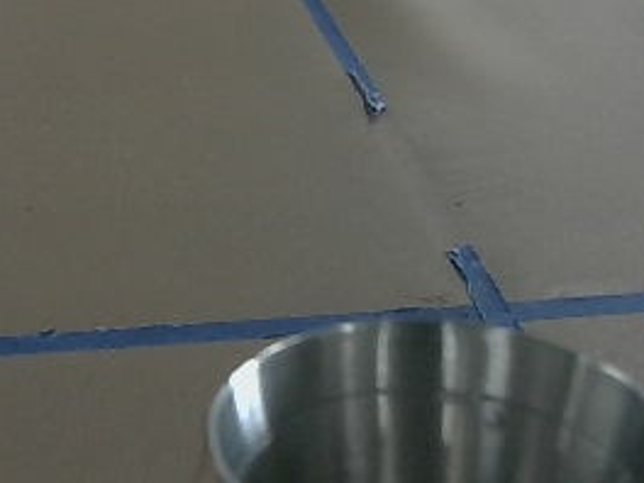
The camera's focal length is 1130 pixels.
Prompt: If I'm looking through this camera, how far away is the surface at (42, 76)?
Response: 503 mm

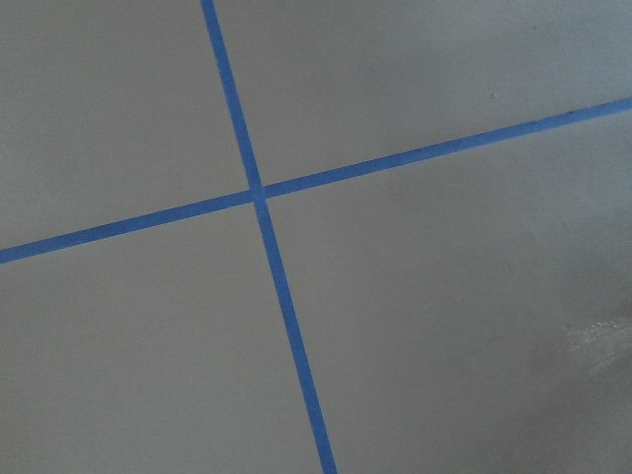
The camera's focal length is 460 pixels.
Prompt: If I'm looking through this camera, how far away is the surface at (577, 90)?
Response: 366 mm

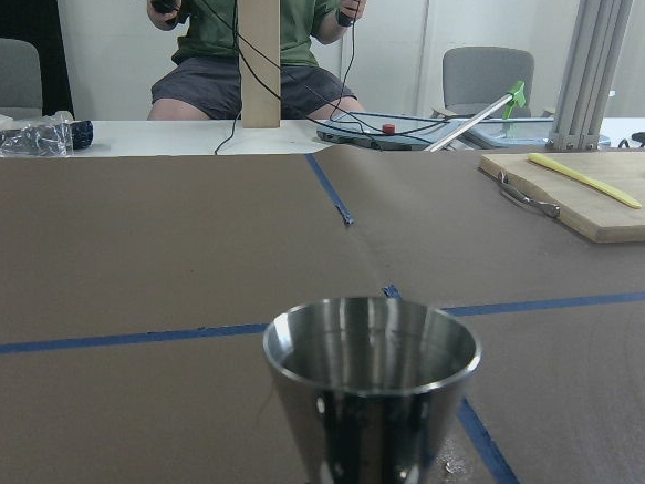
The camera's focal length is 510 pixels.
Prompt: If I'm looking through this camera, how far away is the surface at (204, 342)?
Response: 316 mm

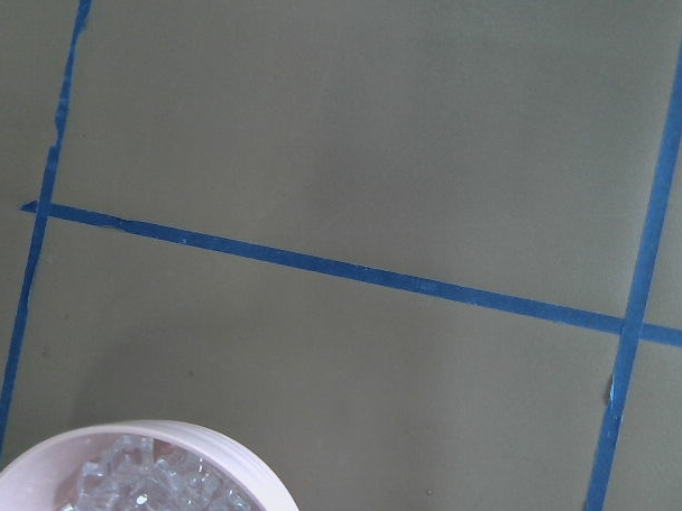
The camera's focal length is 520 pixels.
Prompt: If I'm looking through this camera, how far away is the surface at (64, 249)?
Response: 374 mm

